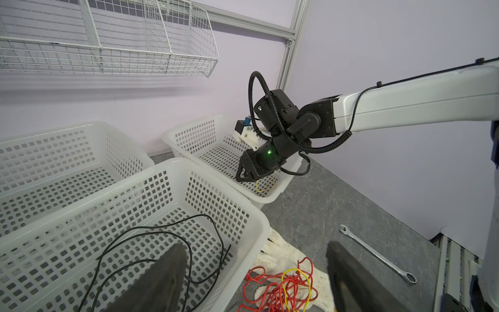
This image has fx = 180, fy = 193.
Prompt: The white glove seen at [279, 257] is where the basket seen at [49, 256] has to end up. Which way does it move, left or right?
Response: right

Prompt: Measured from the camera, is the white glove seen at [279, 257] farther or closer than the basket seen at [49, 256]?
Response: farther

